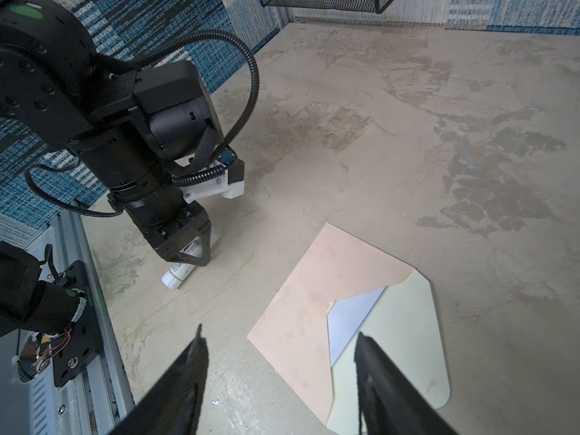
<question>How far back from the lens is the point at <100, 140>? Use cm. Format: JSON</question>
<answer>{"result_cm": 18.7}</answer>
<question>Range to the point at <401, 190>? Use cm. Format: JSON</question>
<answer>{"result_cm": 30.8}</answer>
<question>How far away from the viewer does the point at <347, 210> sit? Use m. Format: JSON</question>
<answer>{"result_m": 0.318}</answer>
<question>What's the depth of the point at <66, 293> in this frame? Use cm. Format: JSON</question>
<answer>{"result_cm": 36.1}</answer>
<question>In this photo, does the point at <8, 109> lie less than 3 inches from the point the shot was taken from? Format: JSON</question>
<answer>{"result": false}</answer>
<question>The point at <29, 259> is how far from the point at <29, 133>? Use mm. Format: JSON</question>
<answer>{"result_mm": 321}</answer>
